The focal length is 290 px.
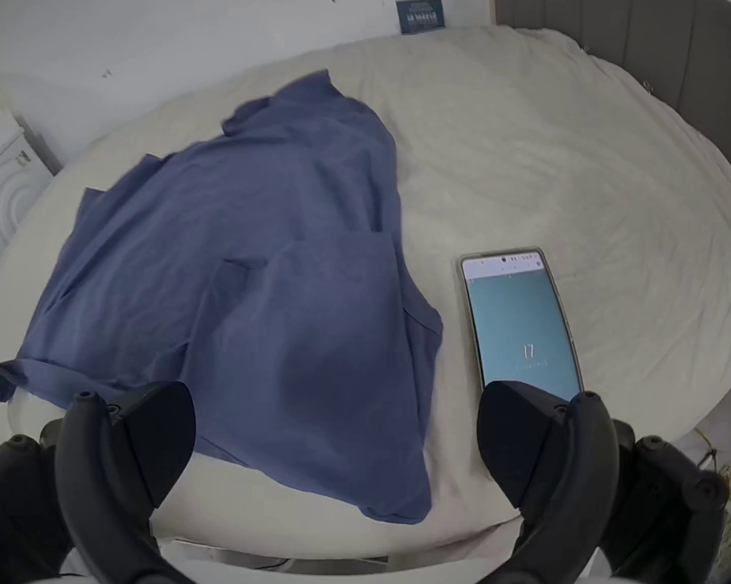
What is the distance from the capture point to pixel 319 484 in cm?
15.3

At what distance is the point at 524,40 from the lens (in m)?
0.462

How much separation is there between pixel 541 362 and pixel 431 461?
0.324 ft

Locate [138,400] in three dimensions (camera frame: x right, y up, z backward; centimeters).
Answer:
(-6.4, -3.5, -6.3)

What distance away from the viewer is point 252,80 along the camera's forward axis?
622mm

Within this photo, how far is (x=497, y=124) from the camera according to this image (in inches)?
12.11

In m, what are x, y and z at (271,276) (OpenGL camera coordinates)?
(-0.075, 0.012, -0.226)

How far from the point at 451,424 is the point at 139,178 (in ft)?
1.818

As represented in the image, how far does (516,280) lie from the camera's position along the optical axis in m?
0.210

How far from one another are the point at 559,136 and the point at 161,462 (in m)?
0.449

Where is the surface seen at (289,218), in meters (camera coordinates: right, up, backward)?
(-0.074, 0.072, -0.269)

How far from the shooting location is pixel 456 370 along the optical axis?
0.622 feet

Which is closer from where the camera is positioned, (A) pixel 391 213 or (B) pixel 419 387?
(B) pixel 419 387

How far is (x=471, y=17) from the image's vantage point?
28.08 inches

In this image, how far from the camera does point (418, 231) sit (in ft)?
0.810

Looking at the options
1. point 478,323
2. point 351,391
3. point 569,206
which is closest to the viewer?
point 351,391

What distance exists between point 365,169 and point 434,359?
20.2 cm

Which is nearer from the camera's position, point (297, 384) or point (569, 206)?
point (297, 384)

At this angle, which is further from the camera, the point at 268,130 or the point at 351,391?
the point at 268,130

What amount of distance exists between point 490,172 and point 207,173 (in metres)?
0.365

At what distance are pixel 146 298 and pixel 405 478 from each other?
292mm

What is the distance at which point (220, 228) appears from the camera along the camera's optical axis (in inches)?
11.00

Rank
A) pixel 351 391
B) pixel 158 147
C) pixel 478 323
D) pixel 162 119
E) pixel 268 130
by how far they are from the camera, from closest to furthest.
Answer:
pixel 351 391
pixel 478 323
pixel 268 130
pixel 158 147
pixel 162 119
